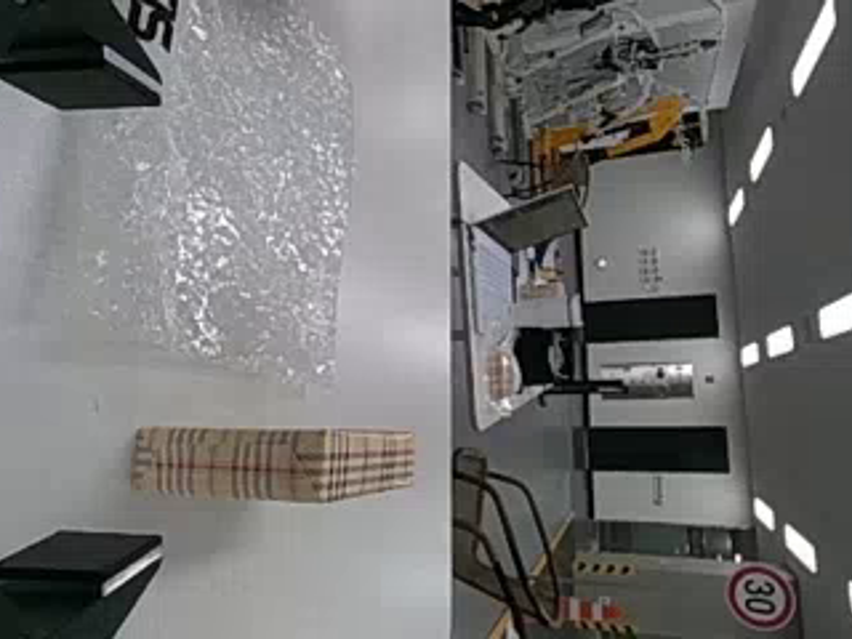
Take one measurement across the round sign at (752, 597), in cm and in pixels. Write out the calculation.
Real size ≈ 45.3 cm
Opposite edges: (728, 597), (794, 597)
Apparent size = 794 - 728 = 66 px
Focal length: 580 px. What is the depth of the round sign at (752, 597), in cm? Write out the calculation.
Distance = focal length × real size / apparent size = 580 × 45.3 / 66 = 398.1 cm
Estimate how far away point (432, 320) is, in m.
0.695
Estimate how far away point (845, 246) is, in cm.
481.2
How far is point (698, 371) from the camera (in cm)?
955.3
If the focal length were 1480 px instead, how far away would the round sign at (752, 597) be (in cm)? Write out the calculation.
Distance = focal length × real size / apparent size = 1480 × 45.3 / 66 = 1015.8 cm
